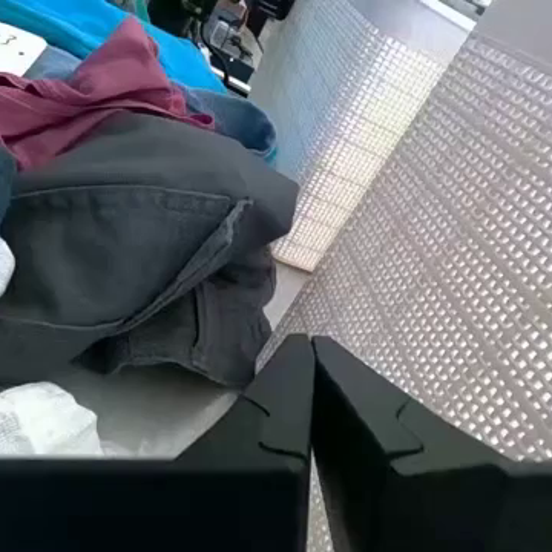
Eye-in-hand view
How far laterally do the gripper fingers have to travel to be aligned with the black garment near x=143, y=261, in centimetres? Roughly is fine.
The lateral move that lines the hand up with the black garment near x=143, y=261 is 6 cm left.
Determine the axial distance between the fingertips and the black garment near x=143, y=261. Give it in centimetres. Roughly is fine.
Ignoring sideways offset, the black garment near x=143, y=261 is ahead of the fingertips along the tool axis by 10 cm.
